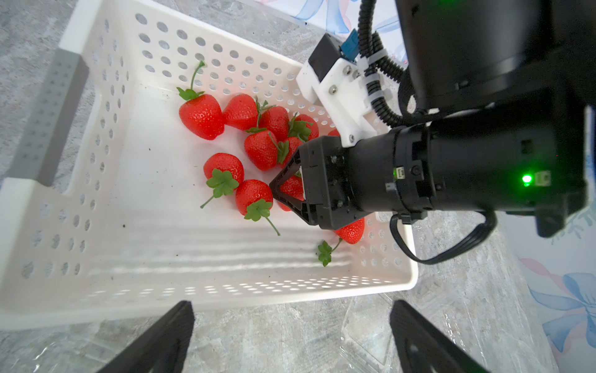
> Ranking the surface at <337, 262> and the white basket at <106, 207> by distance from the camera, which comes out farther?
The surface at <337, 262> is farther.
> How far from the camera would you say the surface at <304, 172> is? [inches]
I'd say 6.6in.
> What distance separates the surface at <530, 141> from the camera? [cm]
Approximately 9.4cm.
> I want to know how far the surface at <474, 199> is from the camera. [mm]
Maybe 114mm.
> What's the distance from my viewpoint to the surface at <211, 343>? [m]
The surface at <211, 343> sits about 0.187m away.
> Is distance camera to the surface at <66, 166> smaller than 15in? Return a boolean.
true
